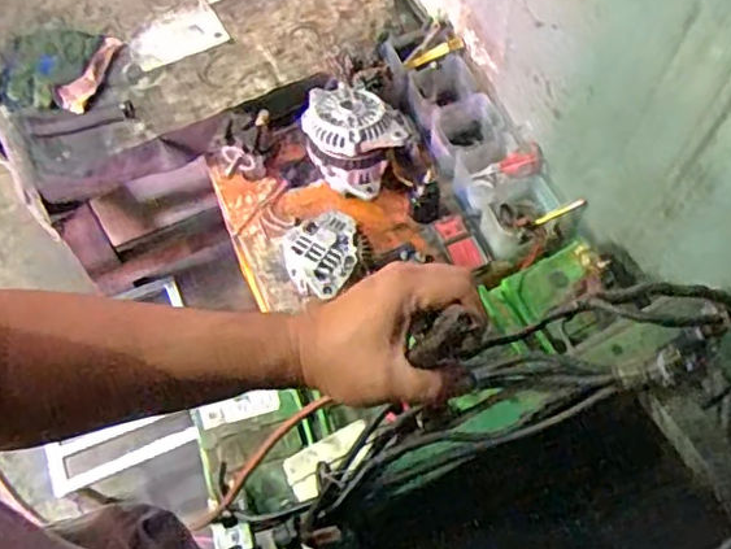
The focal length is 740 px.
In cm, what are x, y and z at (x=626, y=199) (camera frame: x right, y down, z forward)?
(37.1, -10.7, 103.9)

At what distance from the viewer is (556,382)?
0.787m

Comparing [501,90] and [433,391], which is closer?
[433,391]

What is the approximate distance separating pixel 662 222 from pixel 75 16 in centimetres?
105.6

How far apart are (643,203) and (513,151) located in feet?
0.940

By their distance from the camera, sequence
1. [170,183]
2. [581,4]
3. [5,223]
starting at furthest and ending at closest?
[5,223]
[170,183]
[581,4]

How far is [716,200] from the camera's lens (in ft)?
2.828

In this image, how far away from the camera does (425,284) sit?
0.494 metres

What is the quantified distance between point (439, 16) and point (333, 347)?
99.8 cm

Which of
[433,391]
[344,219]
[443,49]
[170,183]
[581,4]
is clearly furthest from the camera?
[170,183]

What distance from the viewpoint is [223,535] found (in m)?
0.886

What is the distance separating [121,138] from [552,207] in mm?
704

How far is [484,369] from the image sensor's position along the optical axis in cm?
80.5

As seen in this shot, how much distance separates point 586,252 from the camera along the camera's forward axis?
1.054 m

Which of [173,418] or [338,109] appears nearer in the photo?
[338,109]

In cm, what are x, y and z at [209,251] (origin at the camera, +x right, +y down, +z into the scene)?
(-35.3, -5.3, 168.5)

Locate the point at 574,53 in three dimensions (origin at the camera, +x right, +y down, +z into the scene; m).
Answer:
(0.288, -0.304, 1.006)

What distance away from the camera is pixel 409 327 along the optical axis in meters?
0.484

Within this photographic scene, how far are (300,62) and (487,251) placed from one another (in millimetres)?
468

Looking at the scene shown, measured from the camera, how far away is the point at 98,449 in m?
1.347

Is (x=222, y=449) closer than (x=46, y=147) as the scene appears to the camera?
Yes

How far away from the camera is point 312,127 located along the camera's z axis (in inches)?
46.41

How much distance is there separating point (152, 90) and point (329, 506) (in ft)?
2.653
